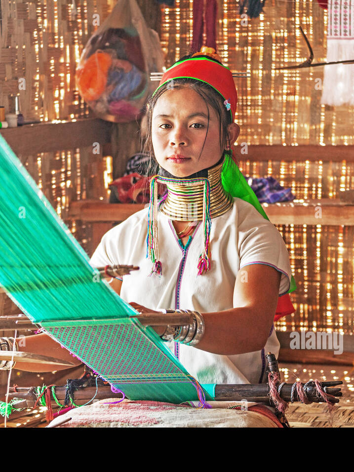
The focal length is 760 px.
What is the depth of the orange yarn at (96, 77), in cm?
358.0
